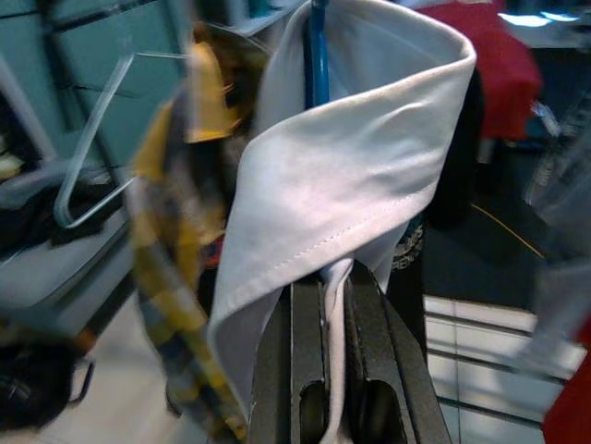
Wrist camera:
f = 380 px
In this image, the depth of the white shirt at column 342, row 175 is roughly 9.1 cm.
The camera's distance to point column 317, row 76 is greater than its distance to point column 394, row 161 by 3.1 cm.
Point column 15, row 234 lies at roughly 81.0 cm from the camera.
Point column 29, row 257 is at a depth of 82.4 cm.
The depth at point column 430, row 182 is 9.5 cm.
